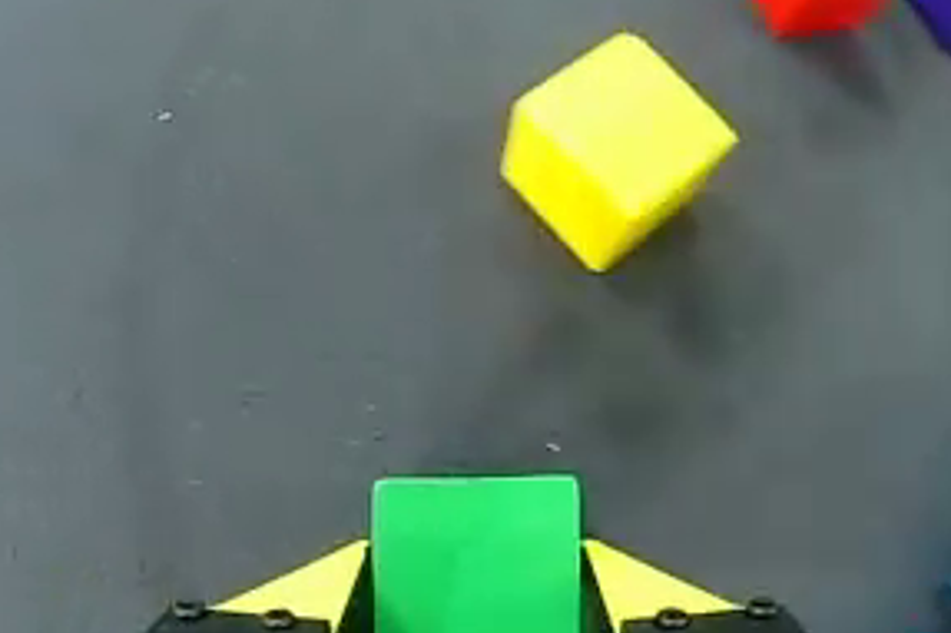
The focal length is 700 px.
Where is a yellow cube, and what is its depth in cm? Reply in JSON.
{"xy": [617, 140], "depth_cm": 12.2}
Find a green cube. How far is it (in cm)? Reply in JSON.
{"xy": [475, 555], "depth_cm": 9.5}
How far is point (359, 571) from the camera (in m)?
0.09
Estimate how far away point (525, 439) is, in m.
0.14
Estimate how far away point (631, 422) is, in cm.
14.0
